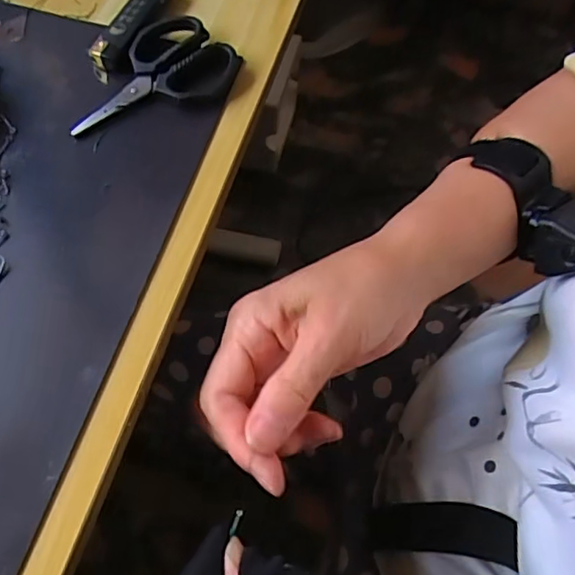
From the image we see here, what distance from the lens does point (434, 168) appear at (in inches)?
54.27

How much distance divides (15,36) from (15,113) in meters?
0.063

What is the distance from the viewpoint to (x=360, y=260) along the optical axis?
0.278 meters

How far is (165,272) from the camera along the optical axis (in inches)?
10.48

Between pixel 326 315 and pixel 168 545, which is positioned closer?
pixel 326 315

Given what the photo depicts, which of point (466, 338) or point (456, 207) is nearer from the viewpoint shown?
point (456, 207)

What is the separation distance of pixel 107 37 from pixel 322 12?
3.954 feet

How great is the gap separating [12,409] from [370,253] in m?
0.179

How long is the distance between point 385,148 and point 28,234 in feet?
4.021

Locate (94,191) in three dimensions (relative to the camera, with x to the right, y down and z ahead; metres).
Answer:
(-0.101, -0.050, 0.285)

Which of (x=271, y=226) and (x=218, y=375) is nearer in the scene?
(x=218, y=375)

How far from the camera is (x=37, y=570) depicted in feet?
0.680

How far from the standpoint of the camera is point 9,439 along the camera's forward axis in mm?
228

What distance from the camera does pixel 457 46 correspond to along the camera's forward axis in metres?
1.576

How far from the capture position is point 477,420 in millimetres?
405

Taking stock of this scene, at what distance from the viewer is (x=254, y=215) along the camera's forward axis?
4.025ft

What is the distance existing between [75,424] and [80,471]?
0.019 metres

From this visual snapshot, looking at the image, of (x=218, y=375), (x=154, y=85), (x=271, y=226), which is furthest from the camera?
(x=271, y=226)

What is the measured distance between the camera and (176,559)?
3.238 feet

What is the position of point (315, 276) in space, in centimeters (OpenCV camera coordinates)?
(1.3, -0.5, 27.2)

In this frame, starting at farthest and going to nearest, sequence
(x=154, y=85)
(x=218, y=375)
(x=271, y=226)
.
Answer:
(x=271, y=226) > (x=154, y=85) > (x=218, y=375)

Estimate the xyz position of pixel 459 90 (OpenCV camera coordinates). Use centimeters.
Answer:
(44.7, -51.6, 148.7)
